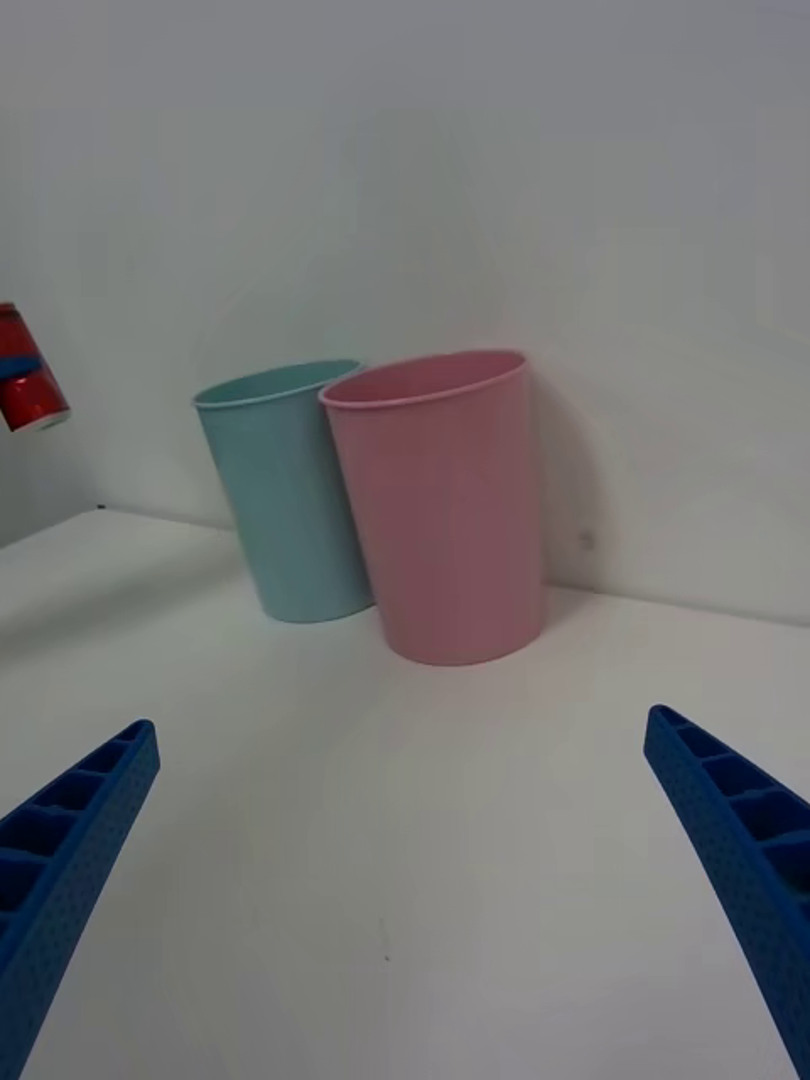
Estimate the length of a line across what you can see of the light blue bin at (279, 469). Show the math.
True size ≈ 26.4 cm
Edge pixels: (276, 369), (289, 621)
Size in pixels = sqrt((289 - 276)^2 + (621 - 369)^2) = 252 px
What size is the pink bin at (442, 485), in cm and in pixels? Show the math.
True size ≈ 26.9 cm
Edge pixels: (418, 357), (489, 658)
Size in pixels = sqrt((489 - 418)^2 + (658 - 357)^2) = 309 px
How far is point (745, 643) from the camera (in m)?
0.498
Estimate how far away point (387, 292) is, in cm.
60.4
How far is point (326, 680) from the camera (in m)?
0.558
